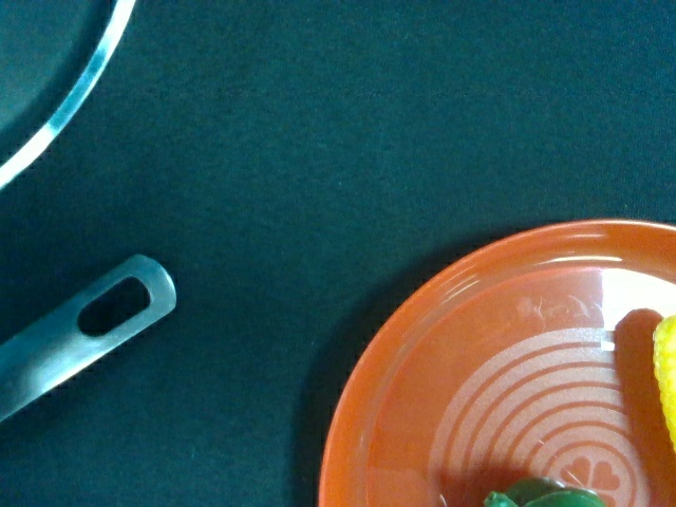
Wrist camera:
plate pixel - (444, 392)
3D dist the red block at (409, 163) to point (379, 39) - not visible
